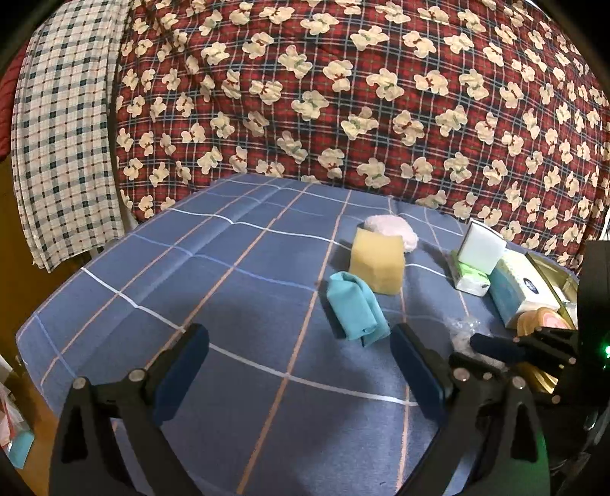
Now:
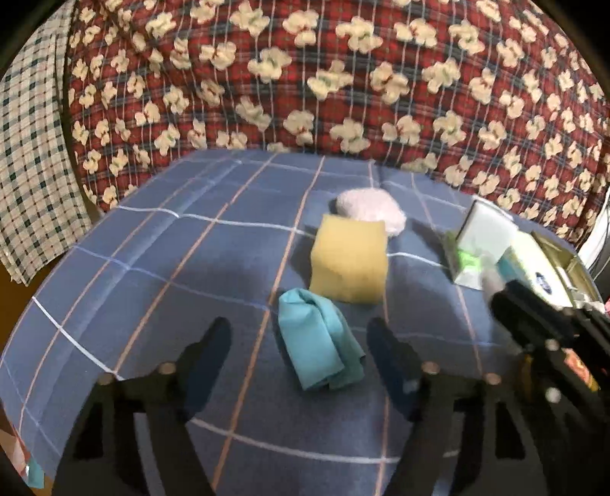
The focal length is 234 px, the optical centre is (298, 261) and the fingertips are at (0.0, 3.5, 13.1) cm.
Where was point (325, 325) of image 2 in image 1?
[363, 295]
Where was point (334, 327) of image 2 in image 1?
[369, 297]
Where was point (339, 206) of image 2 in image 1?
[366, 227]
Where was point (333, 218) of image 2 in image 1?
[365, 231]
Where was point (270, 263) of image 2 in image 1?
[315, 262]
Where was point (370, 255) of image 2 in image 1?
[394, 256]
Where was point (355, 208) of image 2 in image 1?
[380, 229]
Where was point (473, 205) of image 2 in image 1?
[470, 225]
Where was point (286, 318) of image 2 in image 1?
[333, 292]
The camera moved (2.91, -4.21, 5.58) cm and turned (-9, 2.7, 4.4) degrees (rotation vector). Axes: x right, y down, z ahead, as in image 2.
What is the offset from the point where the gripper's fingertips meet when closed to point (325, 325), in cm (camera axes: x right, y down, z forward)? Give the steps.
Match in image 1: (363, 295)
Lens distortion: small
Without the rotation = (363, 295) rotated by (9, -2.7, -4.4) degrees = (352, 253)
Shift in y = 253 - 325 = -72 px
Pixels from centre = 253 - 261 = -8 px
Depth = (focal length · move down - pixels from centre · move ahead) / shift = (234 · (-4.21) - (-8) · 5.58) / (-72) = (-985.14 - (-44.64)) / (-72) = -940.5 / (-72) = 13.1 cm
Right of the camera = (x - centre x) · depth / focal length = (325 - 298) · 13.1 / 234 = 1.5 cm
Down from the camera = (y - centre y) · depth / focal length = (325 - 261) · 13.1 / 234 = 3.6 cm
From the fingertips = (right, down, depth) - fingertips = (1.5, 3.6, 13.1) - (0.0, 3.5, 13.1) = (1.5, 0.1, 0.0) cm
Between the fingers? yes
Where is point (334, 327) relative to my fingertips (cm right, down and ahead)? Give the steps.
Match in image 1: (369, 297)
Lens distortion: small
Without the rotation = (369, 297) rotated by (9, -2.7, -4.4) degrees = (358, 255)
Shift in y = 255 - 327 = -72 px
Pixels from centre = 255 - 261 = -6 px
Depth = (focal length · move down - pixels from centre · move ahead) / shift = (234 · (-4.21) - (-6) · 5.58) / (-72) = (-985.14 - (-33.48)) / (-72) = -951.66 / (-72) = 13.2 cm
Right of the camera ≈ 2.1 cm
Down from the camera ≈ 3.9 cm
From the fingertips = (right, down, depth) - fingertips = (2.1, 3.9, 13.2) - (0.0, 3.5, 13.1) = (2.1, 0.4, 0.1) cm
Between the fingers? maybe
